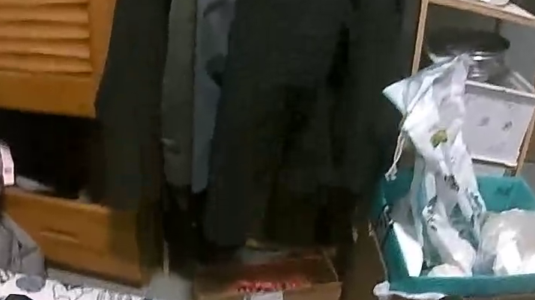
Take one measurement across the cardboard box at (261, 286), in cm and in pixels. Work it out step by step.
Physical span: about 30.1 cm
Edges: (194, 286), (341, 286)
Apparent span = 341 - 194 = 147 px
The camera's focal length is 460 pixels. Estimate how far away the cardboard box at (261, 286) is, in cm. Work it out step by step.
Distance from the camera = focal length * physical span / apparent span = 460 * 30.1 / 147 = 94.2 cm
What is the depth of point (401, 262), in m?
0.649
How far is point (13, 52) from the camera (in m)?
0.771
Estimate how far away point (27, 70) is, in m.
0.785
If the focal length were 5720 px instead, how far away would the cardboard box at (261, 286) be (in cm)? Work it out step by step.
Distance from the camera = focal length * physical span / apparent span = 5720 * 30.1 / 147 = 1171.2 cm
